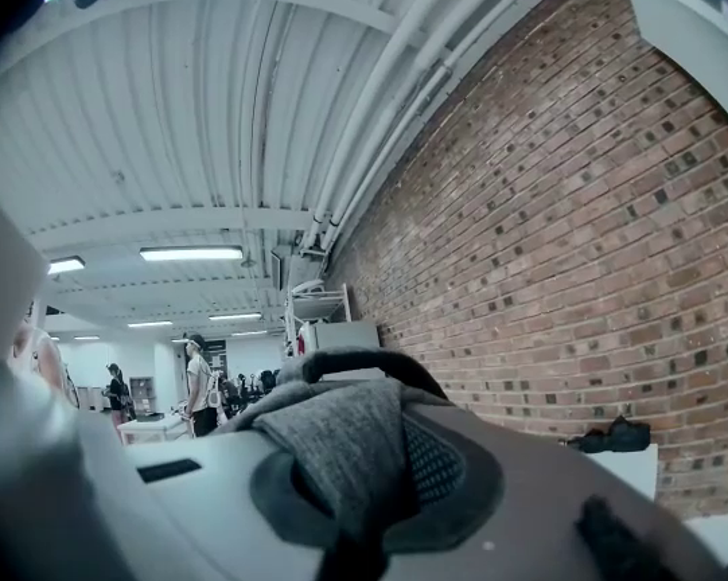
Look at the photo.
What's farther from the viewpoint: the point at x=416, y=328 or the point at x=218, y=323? The point at x=218, y=323
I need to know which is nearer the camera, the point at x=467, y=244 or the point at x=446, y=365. The point at x=467, y=244
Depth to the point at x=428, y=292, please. ~116 cm
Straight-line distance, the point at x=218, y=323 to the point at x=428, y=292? ~529 cm
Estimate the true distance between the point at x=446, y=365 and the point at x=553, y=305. ~65 cm
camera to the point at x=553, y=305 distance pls ~54 cm
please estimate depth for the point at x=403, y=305 ~140 cm
